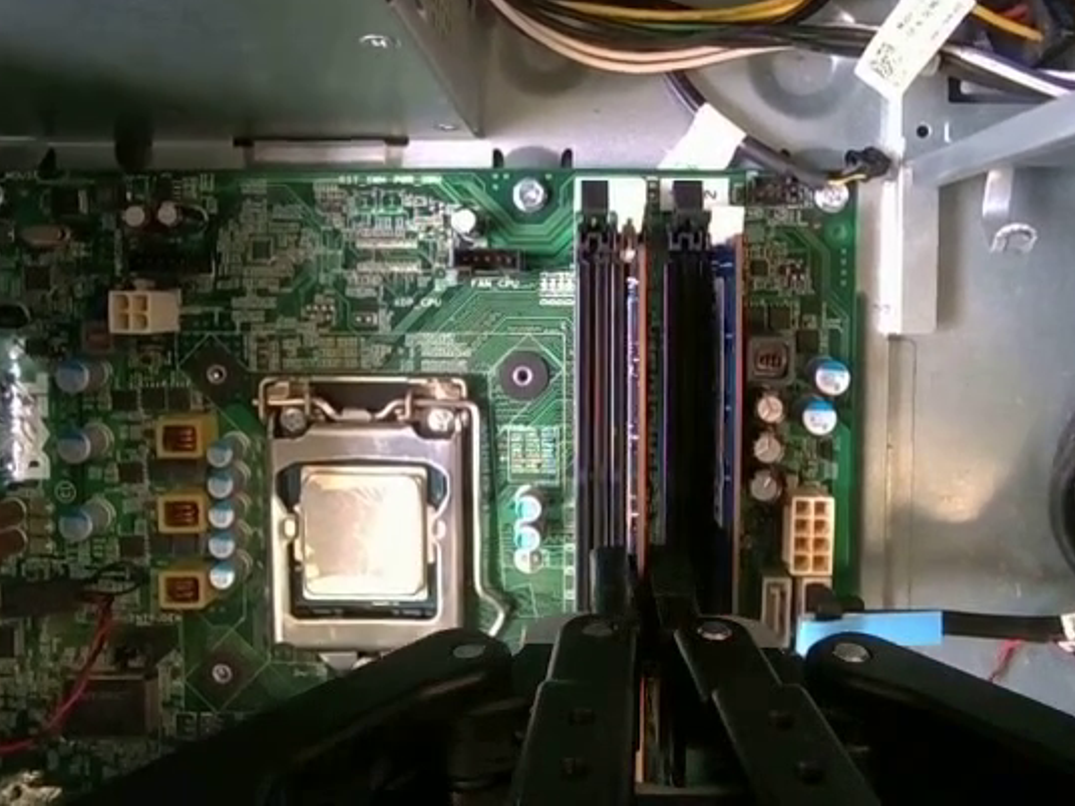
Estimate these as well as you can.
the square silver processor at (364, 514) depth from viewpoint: 19.0 centimetres
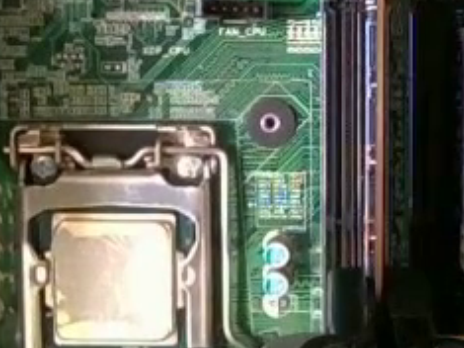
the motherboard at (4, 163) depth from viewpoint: 19.3 centimetres
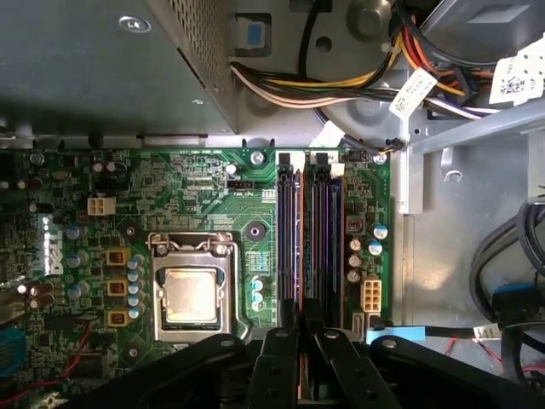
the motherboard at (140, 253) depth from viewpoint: 20.2 centimetres
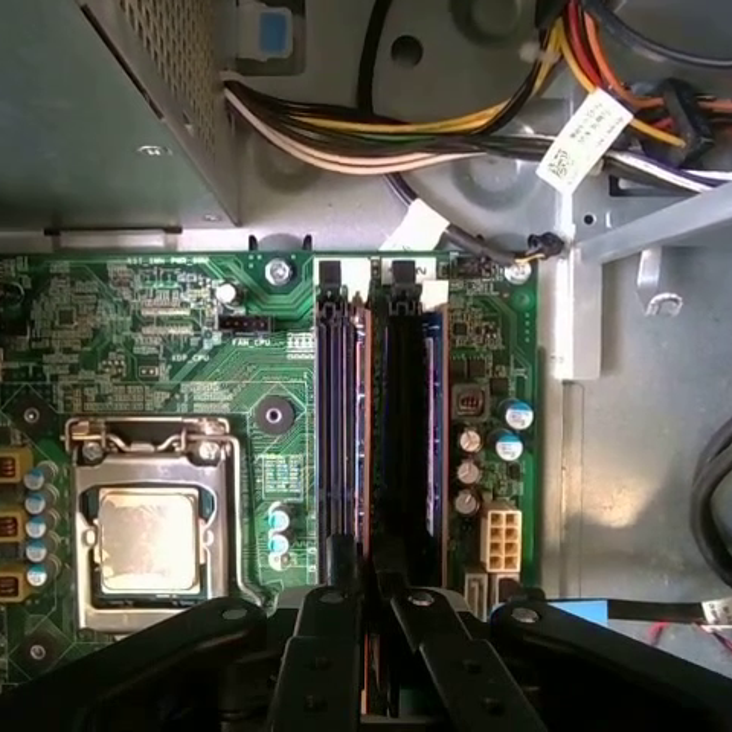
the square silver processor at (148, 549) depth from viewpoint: 18.2 centimetres
